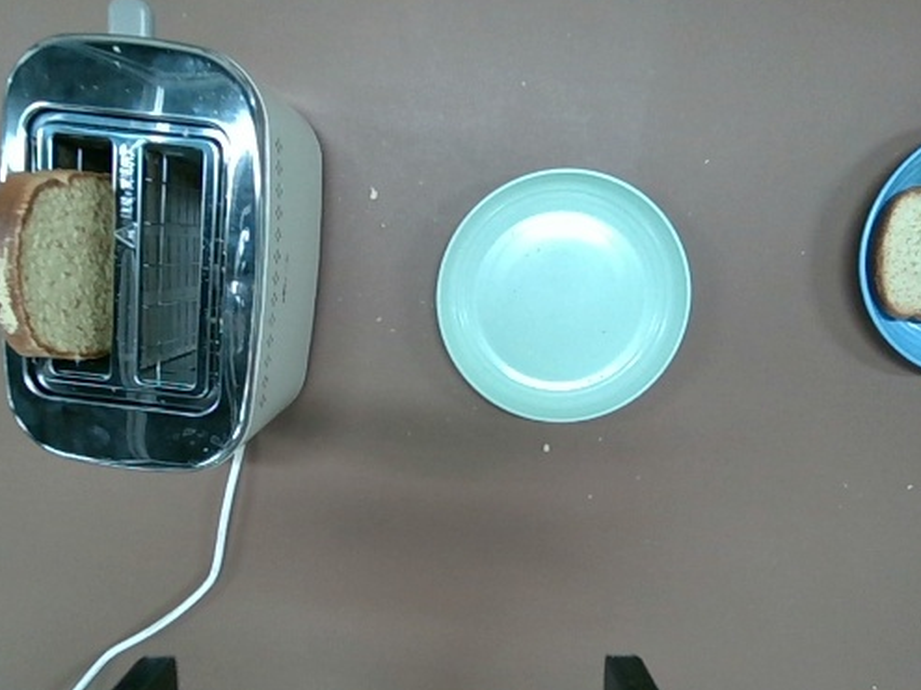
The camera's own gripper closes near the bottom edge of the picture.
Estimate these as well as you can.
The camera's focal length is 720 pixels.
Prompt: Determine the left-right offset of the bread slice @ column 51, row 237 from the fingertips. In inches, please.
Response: I need to move sideways to line up with the bread slice @ column 51, row 237, and the move is 7.9in left.

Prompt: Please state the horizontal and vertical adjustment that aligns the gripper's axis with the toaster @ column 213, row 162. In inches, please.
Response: The sideways and vertical offset from the gripper's axis to the toaster @ column 213, row 162 is 4.6in left and 6.8in up.

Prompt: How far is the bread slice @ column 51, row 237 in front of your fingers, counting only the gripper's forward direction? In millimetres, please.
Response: Along the gripper's pointing direction, the bread slice @ column 51, row 237 lies ahead of the fingertips by 233mm.

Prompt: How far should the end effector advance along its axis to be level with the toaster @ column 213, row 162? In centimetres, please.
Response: Projected onto the approach axis, the distance from the fingertips to the toaster @ column 213, row 162 comes to 25.2cm.

